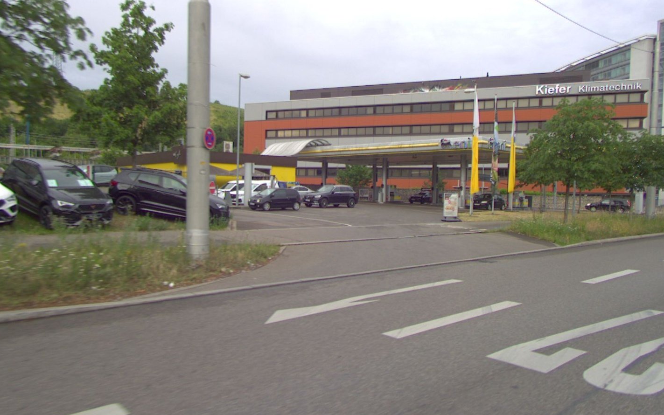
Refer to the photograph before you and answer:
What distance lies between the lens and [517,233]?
19.6 meters

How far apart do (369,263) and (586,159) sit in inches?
560

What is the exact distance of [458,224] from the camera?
22015mm

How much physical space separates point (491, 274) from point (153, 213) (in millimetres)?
11779

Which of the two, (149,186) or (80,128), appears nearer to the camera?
(149,186)

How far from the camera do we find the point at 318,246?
42.0ft

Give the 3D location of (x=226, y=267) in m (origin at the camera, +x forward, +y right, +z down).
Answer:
(8.97, -2.09, 1.13)

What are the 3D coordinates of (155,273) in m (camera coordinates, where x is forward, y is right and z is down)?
(7.73, -3.03, 1.10)

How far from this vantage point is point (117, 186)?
15.2 meters

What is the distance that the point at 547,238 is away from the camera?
18.4 metres

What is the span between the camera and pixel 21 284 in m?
6.10

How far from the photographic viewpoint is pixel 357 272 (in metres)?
9.75

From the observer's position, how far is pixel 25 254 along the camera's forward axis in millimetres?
7272

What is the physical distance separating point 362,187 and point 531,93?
3671 centimetres

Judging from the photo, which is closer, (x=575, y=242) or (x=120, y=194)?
(x=120, y=194)

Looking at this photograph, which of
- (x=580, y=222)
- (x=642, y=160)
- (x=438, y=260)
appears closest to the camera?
(x=438, y=260)

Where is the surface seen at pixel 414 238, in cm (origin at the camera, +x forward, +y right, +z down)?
(1584, 272, 100)

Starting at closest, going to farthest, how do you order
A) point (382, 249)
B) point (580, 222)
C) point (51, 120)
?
1. point (51, 120)
2. point (382, 249)
3. point (580, 222)

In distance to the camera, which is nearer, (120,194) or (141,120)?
(120,194)

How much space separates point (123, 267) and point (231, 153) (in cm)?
3393

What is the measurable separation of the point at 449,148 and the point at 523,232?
74.9 feet

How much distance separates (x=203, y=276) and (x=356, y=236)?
7764mm

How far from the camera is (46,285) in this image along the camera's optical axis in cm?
632
